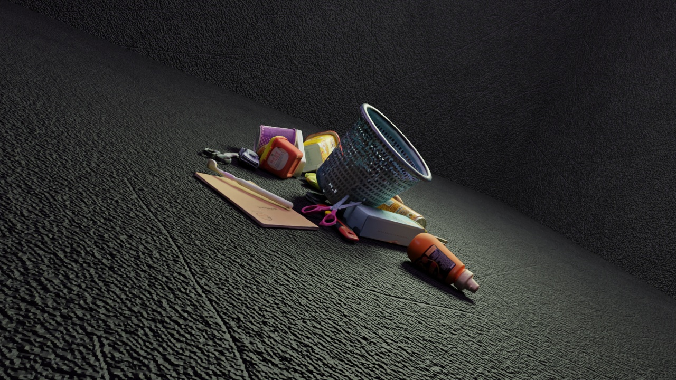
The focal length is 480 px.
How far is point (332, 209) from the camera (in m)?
0.98
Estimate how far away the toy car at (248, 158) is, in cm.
117.7
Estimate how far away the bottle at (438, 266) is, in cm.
92.7
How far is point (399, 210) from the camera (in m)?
1.19
